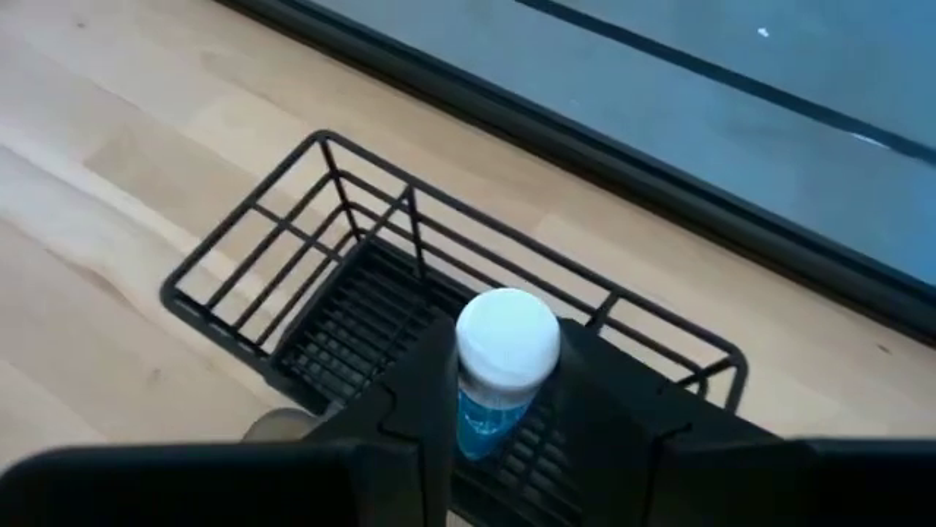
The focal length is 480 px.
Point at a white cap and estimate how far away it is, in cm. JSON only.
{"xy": [508, 324], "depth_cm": 10.2}
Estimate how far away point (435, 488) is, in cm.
6.9
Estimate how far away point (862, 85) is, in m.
1.129
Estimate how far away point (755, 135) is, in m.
1.048
